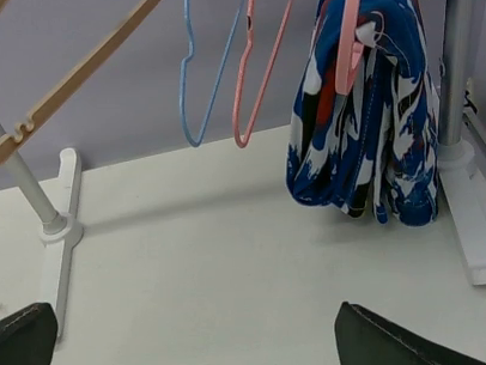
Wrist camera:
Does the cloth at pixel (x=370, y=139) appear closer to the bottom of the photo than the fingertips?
no
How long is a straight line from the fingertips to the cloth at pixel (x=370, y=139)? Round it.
35 centimeters
